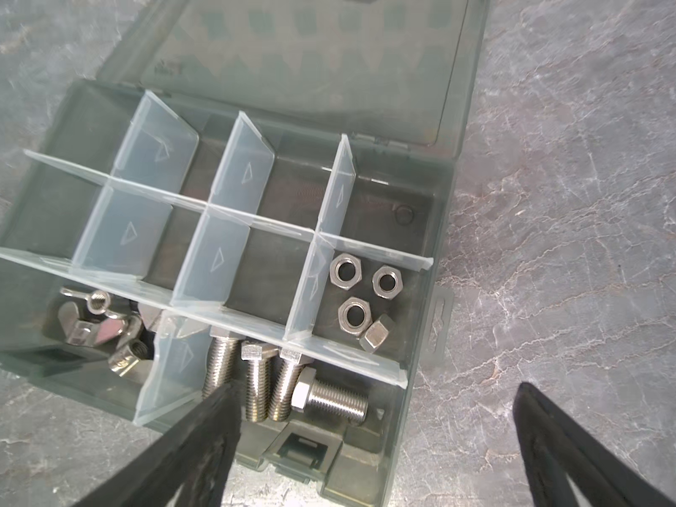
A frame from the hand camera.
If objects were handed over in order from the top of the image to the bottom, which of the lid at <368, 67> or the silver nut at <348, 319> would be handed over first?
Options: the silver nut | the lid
the lid
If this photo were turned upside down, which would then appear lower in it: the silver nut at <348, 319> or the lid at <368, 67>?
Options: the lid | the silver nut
the lid
